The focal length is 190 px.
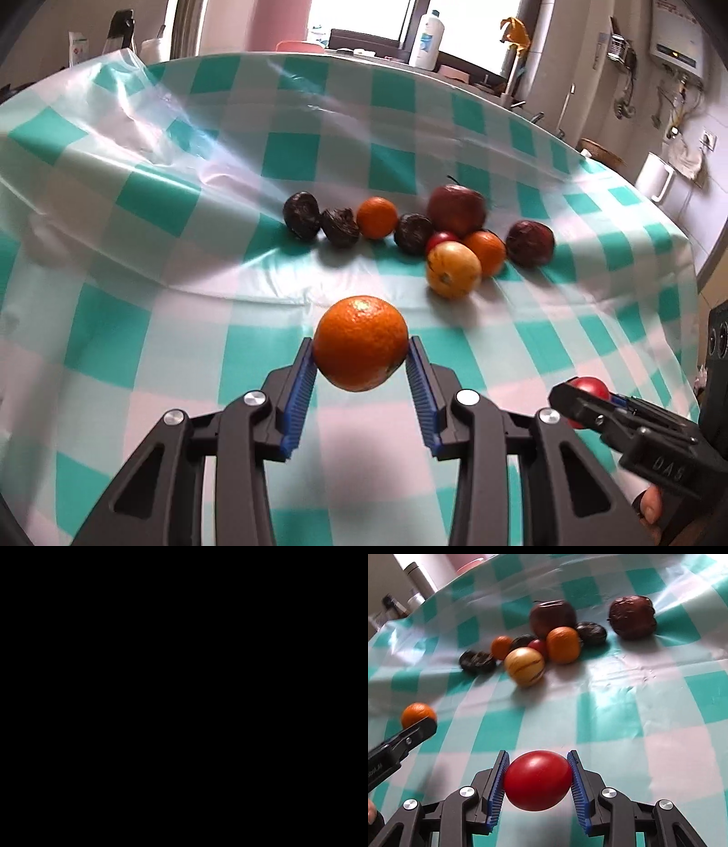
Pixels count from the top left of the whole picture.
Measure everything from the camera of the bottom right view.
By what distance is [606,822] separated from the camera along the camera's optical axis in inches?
2.42

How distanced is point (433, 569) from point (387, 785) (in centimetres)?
72.6

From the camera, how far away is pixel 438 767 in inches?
7.51

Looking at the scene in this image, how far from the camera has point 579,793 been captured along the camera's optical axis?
0.267ft

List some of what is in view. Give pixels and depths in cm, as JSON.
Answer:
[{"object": "red tomato", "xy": [537, 780], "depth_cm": 8.8}]

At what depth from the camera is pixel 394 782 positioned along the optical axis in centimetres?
20.1

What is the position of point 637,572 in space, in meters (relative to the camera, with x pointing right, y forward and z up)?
(0.151, 0.241, 0.214)

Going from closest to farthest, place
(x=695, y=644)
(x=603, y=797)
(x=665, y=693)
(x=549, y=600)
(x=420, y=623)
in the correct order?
(x=603, y=797) → (x=665, y=693) → (x=695, y=644) → (x=549, y=600) → (x=420, y=623)

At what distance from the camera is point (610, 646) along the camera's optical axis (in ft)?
0.752

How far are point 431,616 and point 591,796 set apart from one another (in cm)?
48.2

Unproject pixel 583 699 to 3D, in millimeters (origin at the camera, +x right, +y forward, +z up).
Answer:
(35, 186, 2)

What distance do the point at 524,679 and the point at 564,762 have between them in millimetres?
127

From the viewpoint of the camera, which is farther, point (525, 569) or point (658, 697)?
point (525, 569)

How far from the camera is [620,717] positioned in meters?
0.156

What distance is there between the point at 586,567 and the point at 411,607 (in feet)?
2.151

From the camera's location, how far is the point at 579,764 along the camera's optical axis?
3.98 inches

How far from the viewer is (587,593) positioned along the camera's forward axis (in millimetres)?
269

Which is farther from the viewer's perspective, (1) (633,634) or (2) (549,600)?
(2) (549,600)
